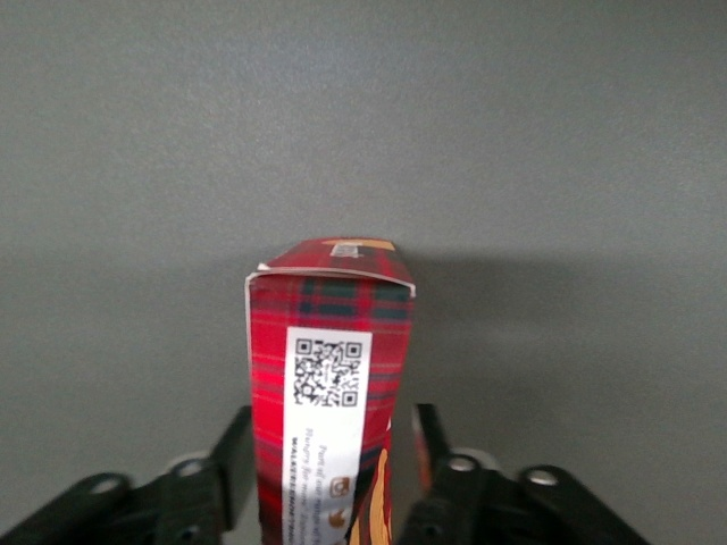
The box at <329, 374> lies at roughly 10.6 centimetres from the camera.
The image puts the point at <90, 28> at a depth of 18.7 centimetres.
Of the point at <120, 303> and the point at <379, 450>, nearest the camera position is the point at <379, 450>.
